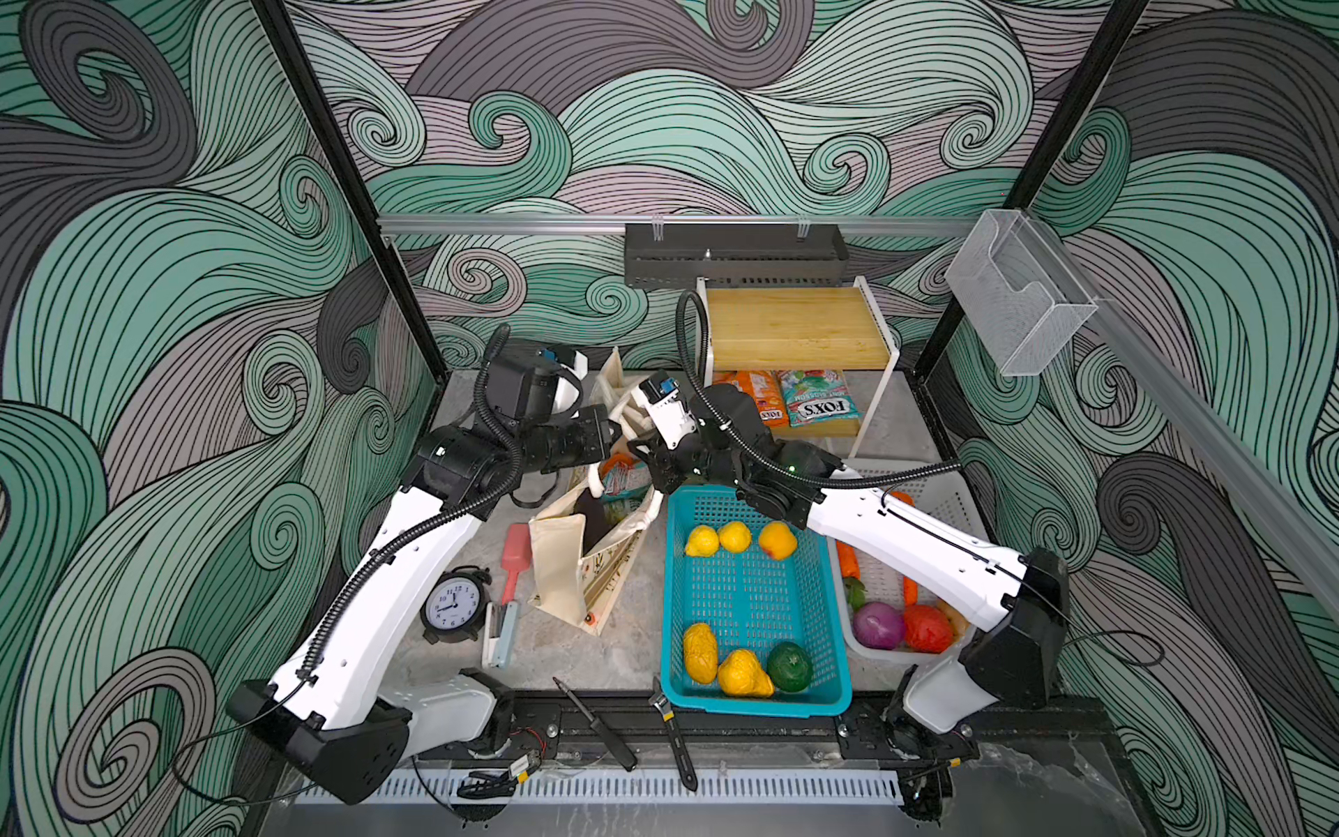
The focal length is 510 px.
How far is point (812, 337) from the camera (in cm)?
82.1
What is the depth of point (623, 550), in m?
0.786
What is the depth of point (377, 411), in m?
1.019
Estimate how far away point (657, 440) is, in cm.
64.5
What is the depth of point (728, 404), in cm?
53.2
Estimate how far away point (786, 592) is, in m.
0.891
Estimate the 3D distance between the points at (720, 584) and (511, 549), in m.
0.381
